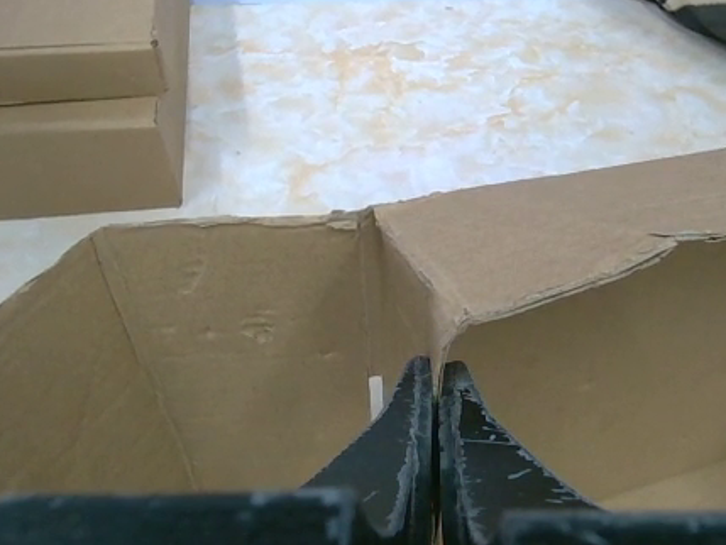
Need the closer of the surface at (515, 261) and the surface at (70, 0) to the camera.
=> Should be the surface at (515, 261).
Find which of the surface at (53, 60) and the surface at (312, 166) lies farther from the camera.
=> the surface at (312, 166)
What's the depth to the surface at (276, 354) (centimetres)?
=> Roughly 20.2 cm.
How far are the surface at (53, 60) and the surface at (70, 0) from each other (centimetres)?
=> ~5.0 cm
